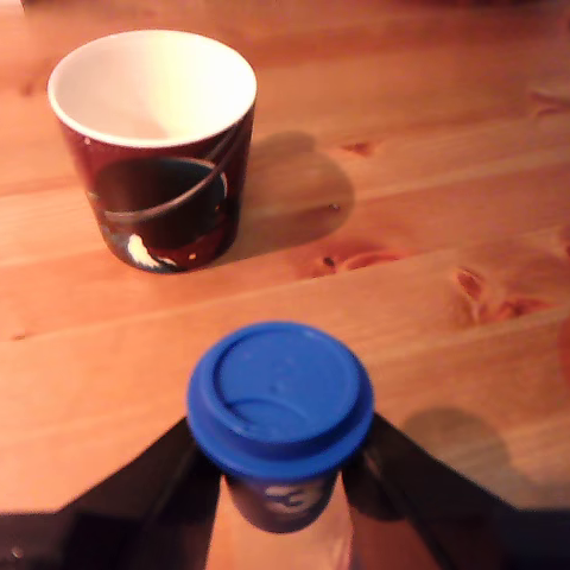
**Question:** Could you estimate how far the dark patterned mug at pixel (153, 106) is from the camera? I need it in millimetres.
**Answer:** 262 mm

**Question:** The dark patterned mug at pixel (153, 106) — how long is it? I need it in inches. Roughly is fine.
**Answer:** 4 in

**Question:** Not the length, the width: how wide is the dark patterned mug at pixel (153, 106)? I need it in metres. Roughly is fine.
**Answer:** 0.07 m

